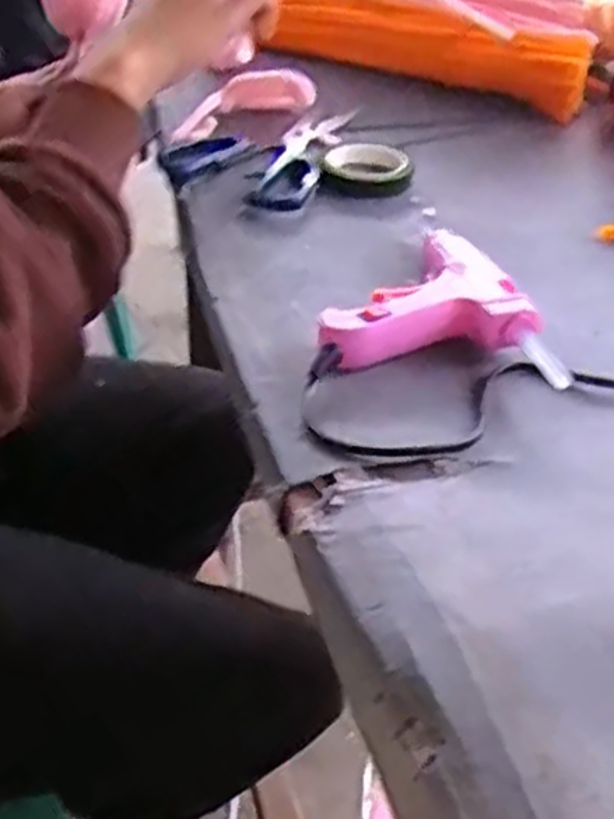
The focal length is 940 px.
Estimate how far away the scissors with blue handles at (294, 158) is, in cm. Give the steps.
Endpoints: (246, 201), (357, 110)
Actual size ≈ 9.6 cm
Size in pixels = √((357 - 246)² + (201 - 110)²) = 144 px
Depth = focal length · actual size / size in pixels = 940 · 9.6 / 144 = 62.7 cm
